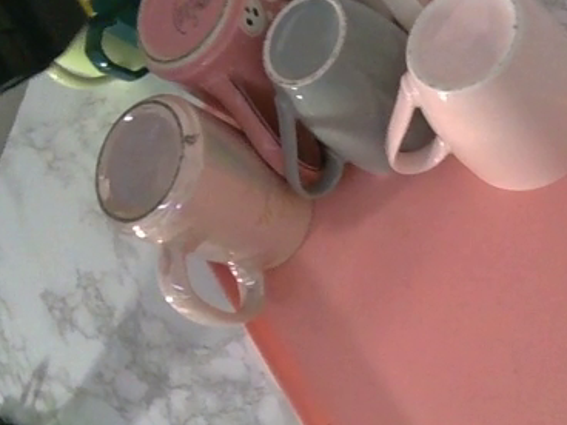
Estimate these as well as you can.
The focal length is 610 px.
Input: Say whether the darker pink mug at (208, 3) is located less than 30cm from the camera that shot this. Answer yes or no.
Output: No
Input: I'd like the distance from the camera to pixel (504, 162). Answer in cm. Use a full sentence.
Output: Relative to the camera, pixel (504, 162) sits at a depth of 30.2cm.
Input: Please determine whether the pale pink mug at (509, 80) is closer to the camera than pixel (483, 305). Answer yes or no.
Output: Yes
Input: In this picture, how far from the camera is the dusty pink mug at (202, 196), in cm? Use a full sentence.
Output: From the lens, the dusty pink mug at (202, 196) is about 33.8cm away.
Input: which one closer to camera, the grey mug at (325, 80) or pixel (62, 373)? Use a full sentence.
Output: Of the grey mug at (325, 80) and pixel (62, 373), the lower depth value goes to the grey mug at (325, 80).
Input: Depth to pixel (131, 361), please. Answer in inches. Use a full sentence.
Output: Pixel (131, 361) appears at a camera distance of 19.4in.
